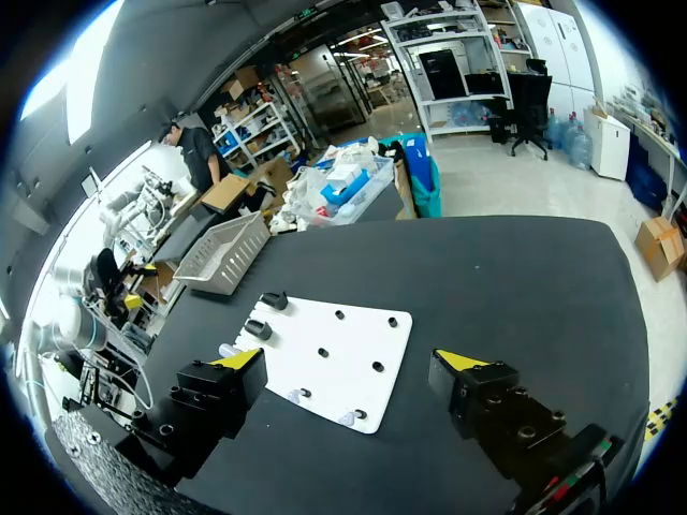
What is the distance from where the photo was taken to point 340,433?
0.704 feet

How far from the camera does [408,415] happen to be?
0.666 ft

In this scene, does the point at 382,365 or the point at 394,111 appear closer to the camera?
the point at 382,365

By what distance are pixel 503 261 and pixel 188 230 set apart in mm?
1909

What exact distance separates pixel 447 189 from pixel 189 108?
17.147 ft

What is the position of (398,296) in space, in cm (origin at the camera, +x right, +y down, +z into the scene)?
(7.2, 3.9, 31.6)

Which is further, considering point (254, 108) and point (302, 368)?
point (254, 108)

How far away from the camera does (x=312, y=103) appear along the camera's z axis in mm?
3054

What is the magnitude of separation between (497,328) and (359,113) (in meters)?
5.385

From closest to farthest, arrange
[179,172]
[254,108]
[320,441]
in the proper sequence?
[320,441]
[254,108]
[179,172]

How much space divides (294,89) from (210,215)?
110.48 inches

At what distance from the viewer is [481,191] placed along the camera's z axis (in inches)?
60.86

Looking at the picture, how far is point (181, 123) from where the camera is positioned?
320.4 centimetres

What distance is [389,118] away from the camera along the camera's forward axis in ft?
12.327

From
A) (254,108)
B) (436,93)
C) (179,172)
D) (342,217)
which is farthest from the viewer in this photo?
(179,172)

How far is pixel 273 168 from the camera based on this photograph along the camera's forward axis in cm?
261.7

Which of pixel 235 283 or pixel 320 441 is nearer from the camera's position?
pixel 320 441

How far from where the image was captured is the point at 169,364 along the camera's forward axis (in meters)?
0.436

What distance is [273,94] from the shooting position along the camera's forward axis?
2502 millimetres

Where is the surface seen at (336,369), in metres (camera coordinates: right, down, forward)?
(-0.015, 0.129, 0.270)

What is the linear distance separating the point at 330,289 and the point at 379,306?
0.100 metres

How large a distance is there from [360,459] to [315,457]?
0.058 meters

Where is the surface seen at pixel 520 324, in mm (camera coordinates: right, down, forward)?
(207, 67, 210)
